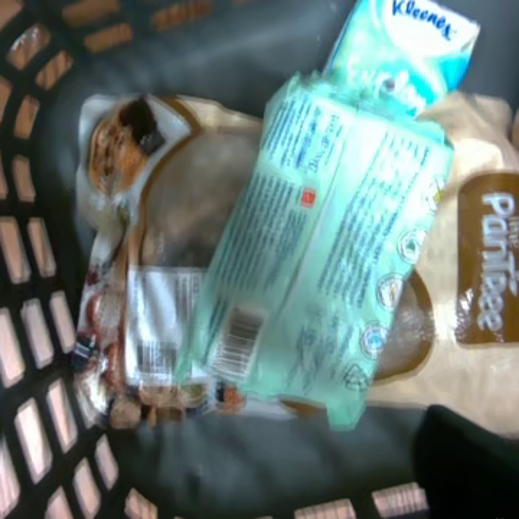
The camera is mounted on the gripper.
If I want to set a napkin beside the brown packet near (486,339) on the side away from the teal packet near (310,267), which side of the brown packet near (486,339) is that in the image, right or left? right
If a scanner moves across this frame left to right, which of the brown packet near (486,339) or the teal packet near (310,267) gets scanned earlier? the teal packet
